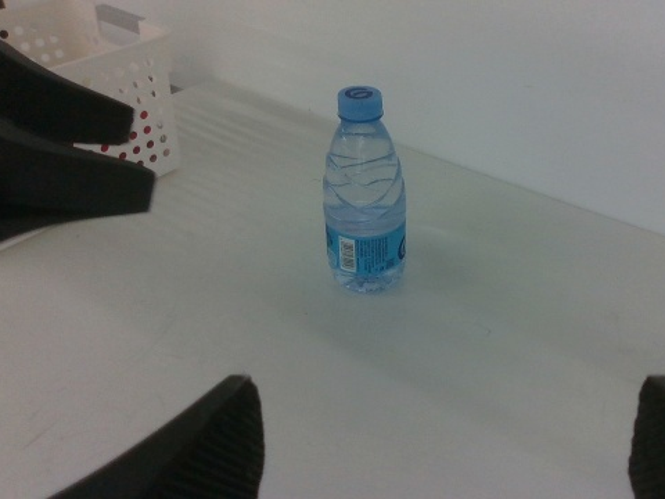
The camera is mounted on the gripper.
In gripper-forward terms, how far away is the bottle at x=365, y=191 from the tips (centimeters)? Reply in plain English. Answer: In the gripper's forward direction, the gap from the tips to the bottle at x=365, y=191 measures 34.3 centimeters.
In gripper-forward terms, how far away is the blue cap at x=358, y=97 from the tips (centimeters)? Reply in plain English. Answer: In the gripper's forward direction, the gap from the tips to the blue cap at x=358, y=97 measures 33.9 centimeters.
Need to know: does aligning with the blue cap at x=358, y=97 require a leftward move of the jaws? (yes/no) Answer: yes
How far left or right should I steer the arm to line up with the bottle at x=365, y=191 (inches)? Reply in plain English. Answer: Measured left/right from the fingertips, the bottle at x=365, y=191 sits 1.8 inches left.
